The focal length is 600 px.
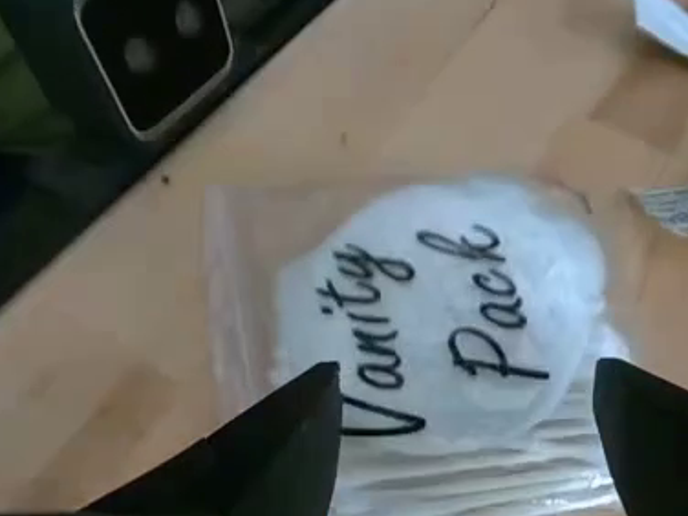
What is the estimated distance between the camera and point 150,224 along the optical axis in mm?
169

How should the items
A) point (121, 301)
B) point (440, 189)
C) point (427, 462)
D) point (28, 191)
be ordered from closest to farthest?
point (427, 462) < point (440, 189) < point (121, 301) < point (28, 191)

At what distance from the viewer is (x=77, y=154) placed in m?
0.182

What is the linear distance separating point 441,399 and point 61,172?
0.129m

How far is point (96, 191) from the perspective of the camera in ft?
0.576

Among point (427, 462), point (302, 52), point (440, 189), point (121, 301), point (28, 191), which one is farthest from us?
point (302, 52)

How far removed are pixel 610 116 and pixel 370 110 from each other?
0.081 meters

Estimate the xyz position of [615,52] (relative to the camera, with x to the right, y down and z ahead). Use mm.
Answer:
(101, -77, 210)

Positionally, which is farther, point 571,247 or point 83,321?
point 83,321

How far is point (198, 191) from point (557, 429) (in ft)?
0.382

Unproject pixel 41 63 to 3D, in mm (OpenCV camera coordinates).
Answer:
(-72, -47, 154)

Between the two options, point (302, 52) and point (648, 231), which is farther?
point (302, 52)

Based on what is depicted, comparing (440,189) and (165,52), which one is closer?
(440,189)

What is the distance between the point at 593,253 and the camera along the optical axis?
0.430ft

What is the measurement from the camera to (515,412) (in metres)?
0.113

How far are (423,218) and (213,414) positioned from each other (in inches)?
2.59

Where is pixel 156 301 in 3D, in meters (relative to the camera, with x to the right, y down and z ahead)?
(-0.047, 0.011, 0.156)

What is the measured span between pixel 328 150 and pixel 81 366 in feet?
0.293

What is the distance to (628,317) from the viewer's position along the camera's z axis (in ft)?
0.488

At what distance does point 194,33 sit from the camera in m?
0.168

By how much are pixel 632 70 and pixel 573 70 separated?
2.2 cm

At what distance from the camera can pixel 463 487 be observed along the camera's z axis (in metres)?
0.114

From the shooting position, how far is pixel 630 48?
211mm
